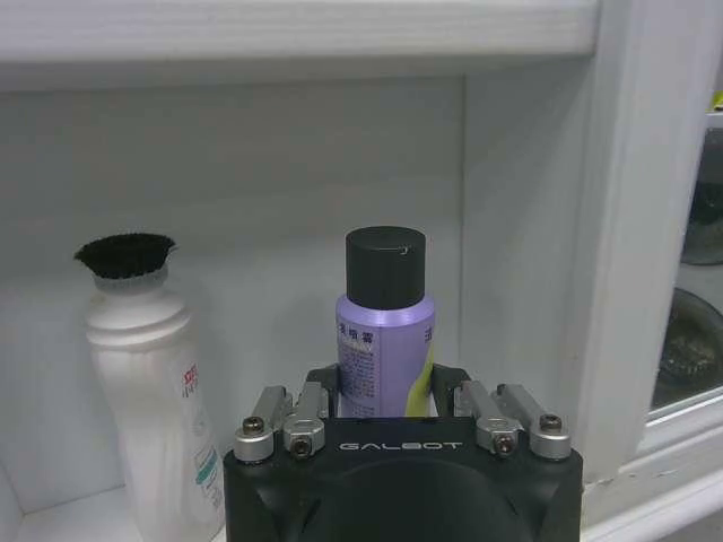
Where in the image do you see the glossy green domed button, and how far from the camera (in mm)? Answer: Not visible.
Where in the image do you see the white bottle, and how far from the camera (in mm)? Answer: <149, 385>, 189 mm
